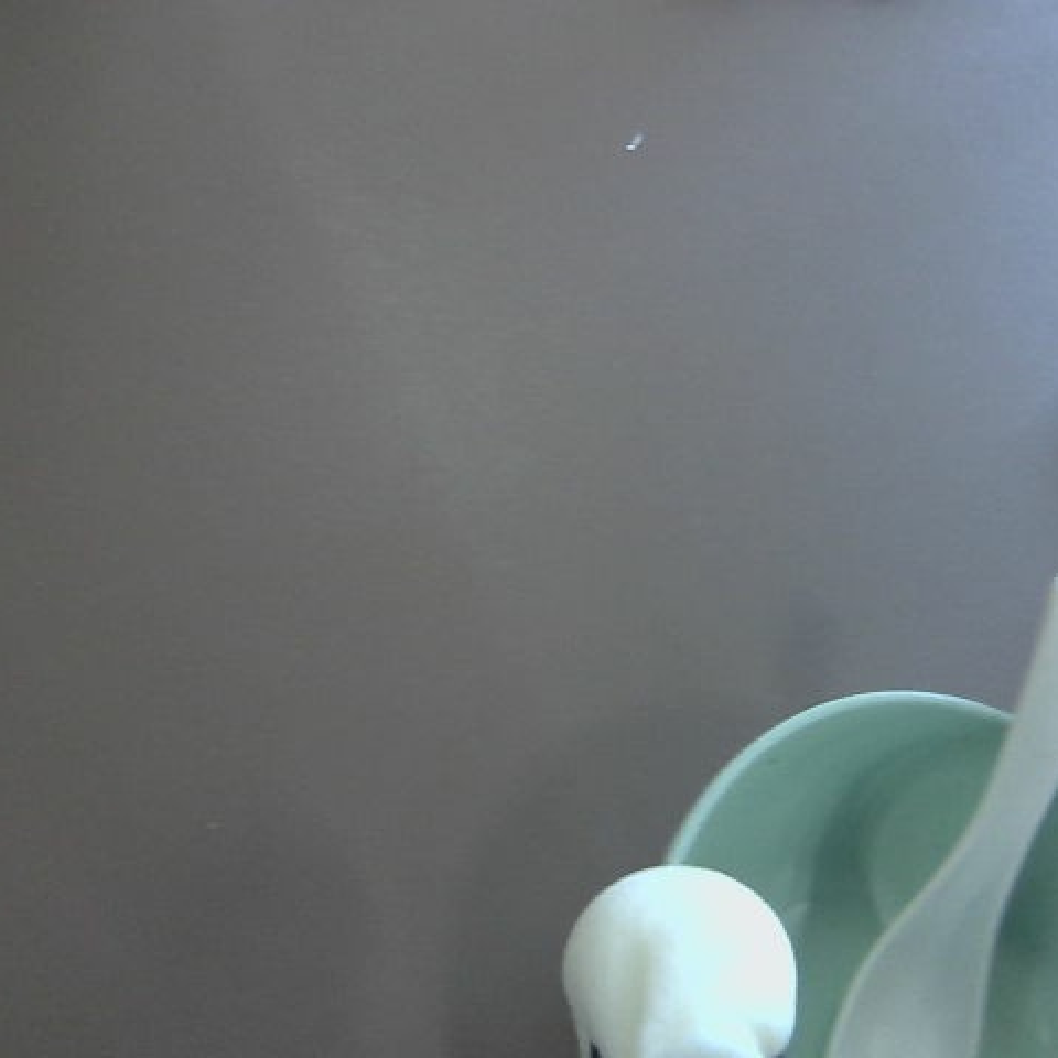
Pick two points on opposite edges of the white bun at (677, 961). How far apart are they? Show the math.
True size ≈ 4.1 cm
Edges: (563, 961), (794, 961)
Apparent size = 794 - 563 = 231 px
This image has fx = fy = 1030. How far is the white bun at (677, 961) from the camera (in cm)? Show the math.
Distance = focal length * true size / apparent size = 1030 * 4.1 / 231 = 18.3 cm
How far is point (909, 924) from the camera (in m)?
0.256
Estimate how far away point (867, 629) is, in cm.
31.1
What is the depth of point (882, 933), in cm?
26.4
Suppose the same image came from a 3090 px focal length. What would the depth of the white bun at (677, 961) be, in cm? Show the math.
Distance = focal length * true size / apparent size = 3090 * 4.1 / 231 = 54.8 cm
